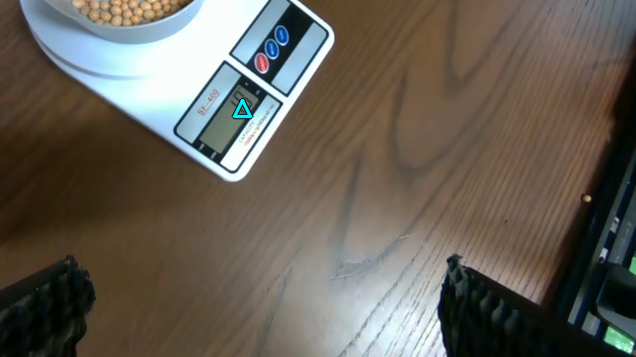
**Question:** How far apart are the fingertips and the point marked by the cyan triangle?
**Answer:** 20.0 cm.

